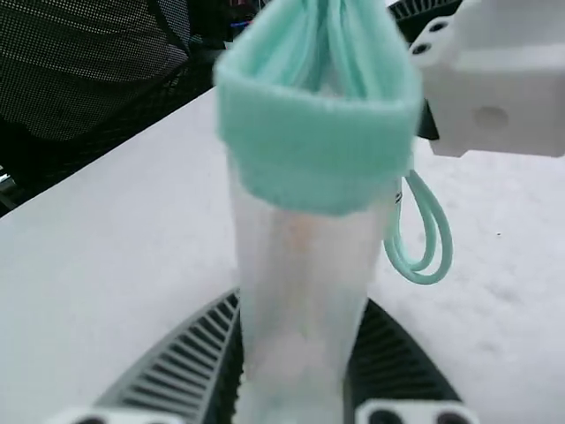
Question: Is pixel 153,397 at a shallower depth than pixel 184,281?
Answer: Yes

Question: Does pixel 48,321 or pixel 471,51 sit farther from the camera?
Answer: Probably pixel 48,321.

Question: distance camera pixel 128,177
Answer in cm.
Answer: Estimated at 34.6 centimeters.

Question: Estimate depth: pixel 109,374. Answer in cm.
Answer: That's 24.5 centimeters.

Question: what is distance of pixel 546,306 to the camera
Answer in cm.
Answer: The camera is 21.7 centimeters from pixel 546,306.

